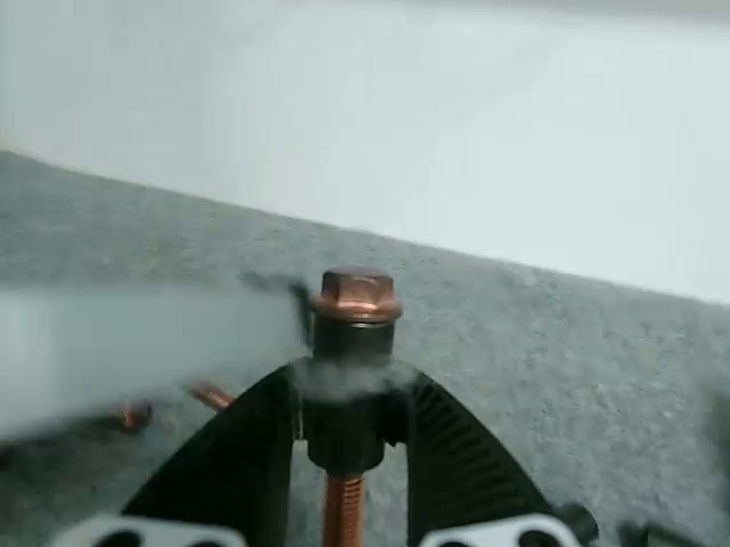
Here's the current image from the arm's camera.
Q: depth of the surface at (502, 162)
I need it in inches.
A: 16.9 in
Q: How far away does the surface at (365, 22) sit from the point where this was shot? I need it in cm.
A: 42.0 cm
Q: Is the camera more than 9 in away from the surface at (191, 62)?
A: Yep
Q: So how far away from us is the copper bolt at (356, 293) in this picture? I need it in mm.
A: 110 mm
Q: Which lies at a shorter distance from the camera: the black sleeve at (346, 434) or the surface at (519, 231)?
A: The black sleeve at (346, 434)
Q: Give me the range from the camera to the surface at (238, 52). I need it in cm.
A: 47.0 cm
